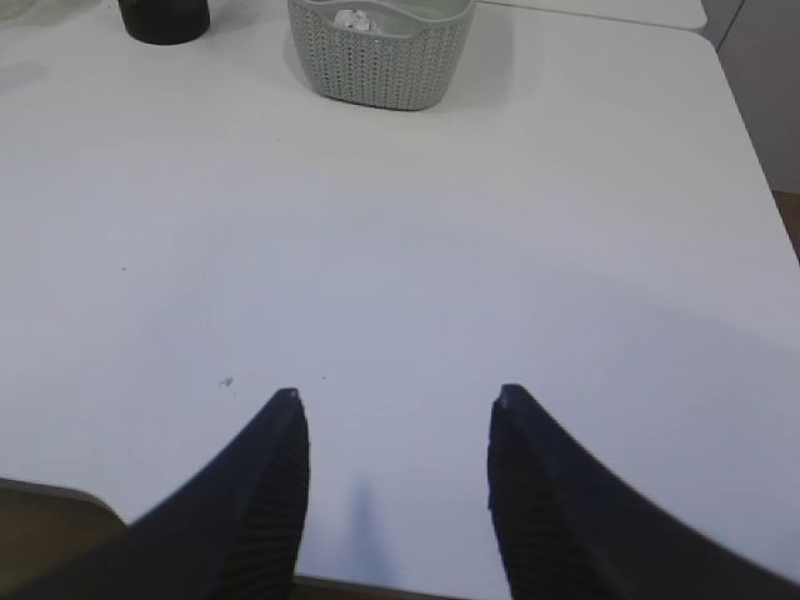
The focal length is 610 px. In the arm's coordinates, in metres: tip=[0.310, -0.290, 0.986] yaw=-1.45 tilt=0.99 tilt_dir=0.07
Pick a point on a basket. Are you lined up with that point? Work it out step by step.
Basket: at (398, 65)
Going straight down, the gripper lands at: (352, 564)
Error right in the picture ≈ 0.027 m
Error up in the picture ≈ 0.363 m
Picture right, in the arm's axes = (cos(yaw), sin(yaw)) = (cos(-1.45), sin(-1.45)) = (0.121, -0.993)
Picture up, in the arm's axes = (-sin(yaw), cos(yaw)) = (0.993, 0.121)
Move = error right × picture right + error up × picture up = 0.027 × (0.121, -0.993) + 0.363 × (0.993, 0.121) = (0.364, 0.017) m
Goal = tip + move = (0.310, -0.290) + (0.364, 0.017) = (0.674, -0.273) m
Distance to move = √(0.364² + 0.017²) = 0.364 m
Lined up (within 0.02 m)? 0.364 ≥ 0.02, so no
